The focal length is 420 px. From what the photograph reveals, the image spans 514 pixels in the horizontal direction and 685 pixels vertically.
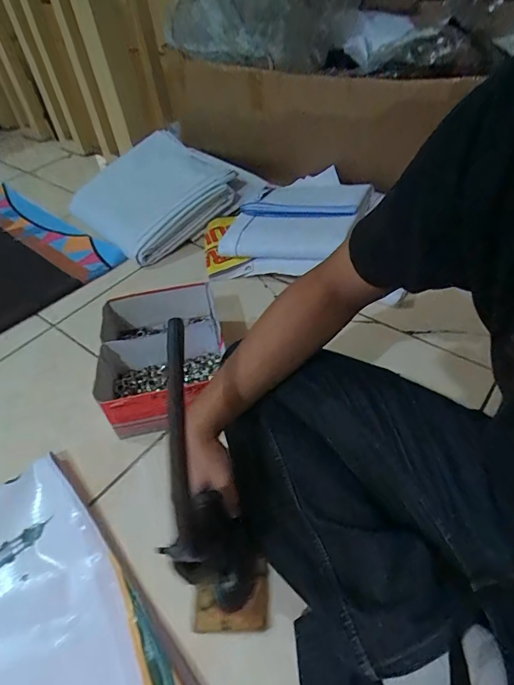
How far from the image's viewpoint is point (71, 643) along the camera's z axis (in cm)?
53.3

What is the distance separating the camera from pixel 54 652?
1.724 ft

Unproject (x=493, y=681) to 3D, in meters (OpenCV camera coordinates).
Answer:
(0.202, 0.289, 0.358)

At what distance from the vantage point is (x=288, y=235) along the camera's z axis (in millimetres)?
954

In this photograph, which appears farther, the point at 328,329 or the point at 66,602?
the point at 66,602

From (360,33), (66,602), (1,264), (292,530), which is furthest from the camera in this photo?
(1,264)

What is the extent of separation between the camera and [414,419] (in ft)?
1.670

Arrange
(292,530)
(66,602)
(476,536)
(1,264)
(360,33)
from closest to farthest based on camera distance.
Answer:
(476,536), (292,530), (66,602), (360,33), (1,264)

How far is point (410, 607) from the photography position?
0.400 meters

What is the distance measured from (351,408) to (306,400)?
55mm

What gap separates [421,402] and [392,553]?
0.183 m

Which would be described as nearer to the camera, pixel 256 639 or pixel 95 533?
pixel 256 639

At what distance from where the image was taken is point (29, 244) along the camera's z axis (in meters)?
1.181

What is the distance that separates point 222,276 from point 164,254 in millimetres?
176

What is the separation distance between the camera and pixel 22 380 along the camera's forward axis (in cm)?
83.9

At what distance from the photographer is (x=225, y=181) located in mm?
1079

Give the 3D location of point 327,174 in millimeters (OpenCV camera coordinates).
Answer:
(171, -411, 1028)

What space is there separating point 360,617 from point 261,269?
2.332 feet

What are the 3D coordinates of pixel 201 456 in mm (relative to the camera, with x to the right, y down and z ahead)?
(-64, 131, 480)

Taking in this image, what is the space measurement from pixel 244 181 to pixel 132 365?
2.033 feet

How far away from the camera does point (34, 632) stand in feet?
1.734

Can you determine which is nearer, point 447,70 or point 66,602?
point 66,602

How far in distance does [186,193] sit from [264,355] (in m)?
0.685
